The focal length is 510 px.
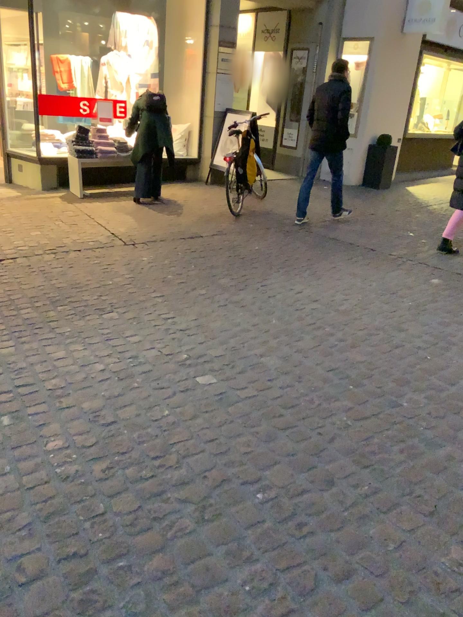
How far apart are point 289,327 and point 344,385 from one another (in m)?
0.75

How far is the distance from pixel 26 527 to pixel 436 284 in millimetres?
3461

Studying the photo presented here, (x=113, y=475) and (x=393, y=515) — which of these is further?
(x=113, y=475)

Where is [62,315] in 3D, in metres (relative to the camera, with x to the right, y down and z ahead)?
(-1.09, 0.09, 3.31)

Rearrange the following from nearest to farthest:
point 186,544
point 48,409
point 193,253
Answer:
point 186,544 < point 48,409 < point 193,253

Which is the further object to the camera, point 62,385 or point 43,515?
point 62,385

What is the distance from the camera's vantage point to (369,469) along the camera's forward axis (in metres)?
1.92

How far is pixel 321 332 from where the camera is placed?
3.16 metres

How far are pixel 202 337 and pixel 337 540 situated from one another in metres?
1.62

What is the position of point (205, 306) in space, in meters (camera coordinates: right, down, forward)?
(-0.18, 0.03, 3.54)

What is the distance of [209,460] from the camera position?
1946 mm

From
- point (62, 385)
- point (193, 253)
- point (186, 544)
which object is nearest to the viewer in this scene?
point (186, 544)

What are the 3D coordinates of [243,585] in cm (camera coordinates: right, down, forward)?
(4, 80, 143)

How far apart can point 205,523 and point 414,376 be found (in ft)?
4.86

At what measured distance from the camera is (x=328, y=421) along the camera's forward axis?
223 centimetres

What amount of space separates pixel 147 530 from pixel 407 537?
2.70 ft

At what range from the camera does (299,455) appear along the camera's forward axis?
199 cm

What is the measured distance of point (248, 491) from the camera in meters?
1.78

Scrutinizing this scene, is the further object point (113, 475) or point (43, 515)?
point (113, 475)

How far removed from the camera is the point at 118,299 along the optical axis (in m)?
3.63

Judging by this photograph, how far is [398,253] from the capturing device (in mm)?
4930

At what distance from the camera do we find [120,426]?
2145 millimetres

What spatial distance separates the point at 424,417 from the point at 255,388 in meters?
0.78
